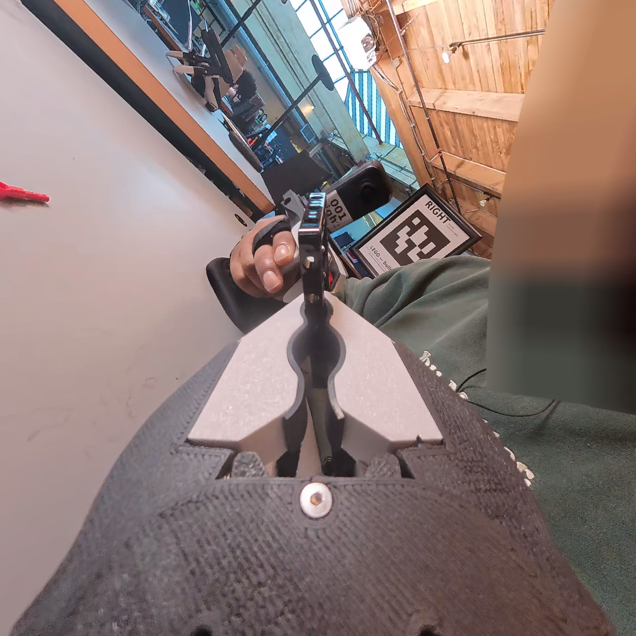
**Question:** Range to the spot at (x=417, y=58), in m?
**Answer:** 4.068 m.

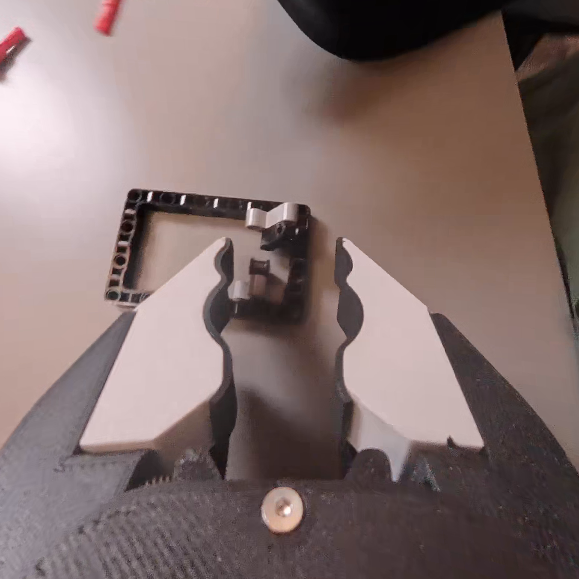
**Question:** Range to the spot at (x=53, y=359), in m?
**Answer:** 0.155 m.

